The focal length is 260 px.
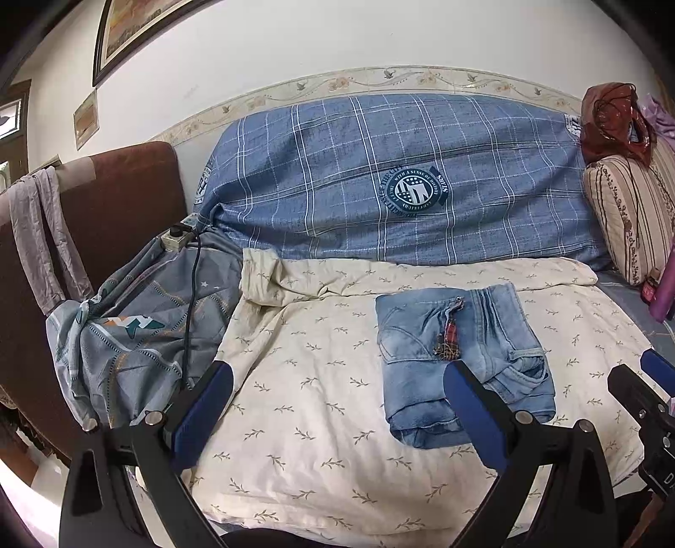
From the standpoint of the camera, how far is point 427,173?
1.731ft

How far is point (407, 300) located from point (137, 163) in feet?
3.141

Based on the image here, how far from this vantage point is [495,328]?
0.945 feet

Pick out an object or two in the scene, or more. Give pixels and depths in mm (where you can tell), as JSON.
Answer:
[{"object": "light blue jeans", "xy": [485, 345], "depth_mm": 268}, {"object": "brown headboard", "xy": [117, 202]}, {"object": "grey patterned sheet", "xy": [139, 337], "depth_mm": 298}, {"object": "power strip", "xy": [177, 238], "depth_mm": 545}, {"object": "blue plaid cover", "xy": [401, 176], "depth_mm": 540}, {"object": "cream leaf-print quilt", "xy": [321, 421], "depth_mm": 278}]

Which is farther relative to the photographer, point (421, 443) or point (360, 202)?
point (360, 202)

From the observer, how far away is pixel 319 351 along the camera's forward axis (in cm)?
38.4

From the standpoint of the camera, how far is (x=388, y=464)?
0.221 meters

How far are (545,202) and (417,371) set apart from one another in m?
0.582

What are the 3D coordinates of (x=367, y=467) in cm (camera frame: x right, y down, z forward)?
(3.2, 18.5, 22.0)

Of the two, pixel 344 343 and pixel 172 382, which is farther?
pixel 344 343

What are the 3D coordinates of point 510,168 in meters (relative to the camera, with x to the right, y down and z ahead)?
(0.427, -0.297, 0.477)

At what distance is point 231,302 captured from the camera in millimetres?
450

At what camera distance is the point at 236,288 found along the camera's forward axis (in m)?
0.467

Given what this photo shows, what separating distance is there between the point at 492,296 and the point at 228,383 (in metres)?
0.353

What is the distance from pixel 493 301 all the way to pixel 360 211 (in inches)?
12.80

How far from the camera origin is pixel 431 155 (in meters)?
0.513

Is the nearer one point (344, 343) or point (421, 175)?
point (344, 343)

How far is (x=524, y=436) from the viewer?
5.4cm
